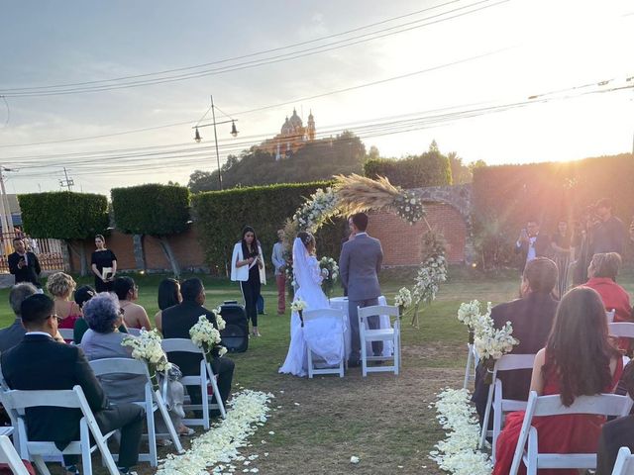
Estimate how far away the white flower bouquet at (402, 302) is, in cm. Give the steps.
Opposite edges: (403, 286), (403, 315)
Real size: about 40.2 cm
Size in the image = 315 - 286 = 29 px
Focal length: about 480 px
Distance from the camera = focal length * real size / size in the image = 480 * 40.2 / 29 = 665.4 cm
